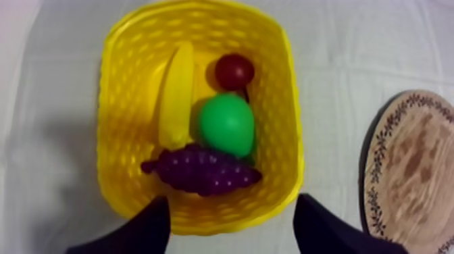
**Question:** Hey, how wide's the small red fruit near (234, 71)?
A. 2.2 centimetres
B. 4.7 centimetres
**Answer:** B

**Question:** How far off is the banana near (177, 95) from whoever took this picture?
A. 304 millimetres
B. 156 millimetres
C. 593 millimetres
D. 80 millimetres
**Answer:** A

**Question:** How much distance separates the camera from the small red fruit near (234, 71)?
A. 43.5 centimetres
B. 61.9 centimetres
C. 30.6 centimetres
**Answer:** C

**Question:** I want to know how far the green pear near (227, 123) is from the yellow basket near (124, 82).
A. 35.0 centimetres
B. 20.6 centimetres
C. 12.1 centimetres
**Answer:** C

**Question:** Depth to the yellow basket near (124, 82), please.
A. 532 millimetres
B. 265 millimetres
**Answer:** B

